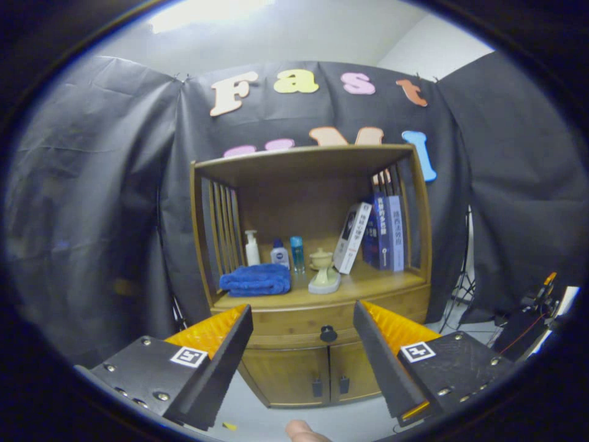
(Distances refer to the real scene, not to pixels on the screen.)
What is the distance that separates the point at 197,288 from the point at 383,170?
0.900 metres

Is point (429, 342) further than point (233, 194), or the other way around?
point (233, 194)

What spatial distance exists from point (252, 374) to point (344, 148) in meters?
0.747

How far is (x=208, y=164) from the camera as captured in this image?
428 mm

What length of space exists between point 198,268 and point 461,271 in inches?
56.97

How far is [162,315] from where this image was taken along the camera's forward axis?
2.087 feet

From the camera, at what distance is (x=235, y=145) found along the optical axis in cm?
80.9

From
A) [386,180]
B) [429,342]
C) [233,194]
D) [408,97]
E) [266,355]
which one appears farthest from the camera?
[408,97]

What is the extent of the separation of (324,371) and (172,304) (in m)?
0.706

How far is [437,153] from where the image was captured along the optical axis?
822 millimetres

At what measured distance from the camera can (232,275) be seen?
478mm

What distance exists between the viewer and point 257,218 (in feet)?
2.534

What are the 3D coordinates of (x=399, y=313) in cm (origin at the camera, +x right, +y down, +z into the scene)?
(25.7, 25.9, 39.7)

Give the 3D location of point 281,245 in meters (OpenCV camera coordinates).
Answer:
(-0.047, 0.101, 0.709)

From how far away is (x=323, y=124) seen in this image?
2.677ft

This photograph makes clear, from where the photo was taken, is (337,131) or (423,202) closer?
(423,202)

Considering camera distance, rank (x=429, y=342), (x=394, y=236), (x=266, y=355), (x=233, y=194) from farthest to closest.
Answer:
(x=233, y=194) → (x=394, y=236) → (x=266, y=355) → (x=429, y=342)

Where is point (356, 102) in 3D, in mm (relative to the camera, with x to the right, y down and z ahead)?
(306, -699, 825)

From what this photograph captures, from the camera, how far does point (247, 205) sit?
0.774 meters

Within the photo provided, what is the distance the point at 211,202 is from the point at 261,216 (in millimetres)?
271

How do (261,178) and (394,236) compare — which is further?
(261,178)

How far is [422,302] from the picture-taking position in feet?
1.294

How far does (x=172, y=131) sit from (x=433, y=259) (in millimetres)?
1530
